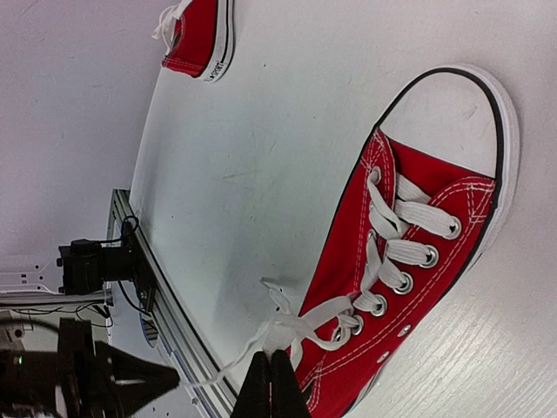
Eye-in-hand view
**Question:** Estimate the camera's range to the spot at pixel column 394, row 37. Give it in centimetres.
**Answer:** Its depth is about 17.3 cm.

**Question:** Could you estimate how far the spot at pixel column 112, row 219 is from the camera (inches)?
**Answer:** Roughly 24.4 in.

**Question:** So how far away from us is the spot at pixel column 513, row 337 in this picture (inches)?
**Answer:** The depth is 4.5 in.

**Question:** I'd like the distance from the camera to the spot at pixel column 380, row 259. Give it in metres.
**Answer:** I'd estimate 0.139 m.

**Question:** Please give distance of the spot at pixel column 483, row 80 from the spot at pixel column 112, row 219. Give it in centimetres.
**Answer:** Approximately 69.7 cm.

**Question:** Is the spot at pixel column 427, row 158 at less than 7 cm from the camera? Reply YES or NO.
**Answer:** NO

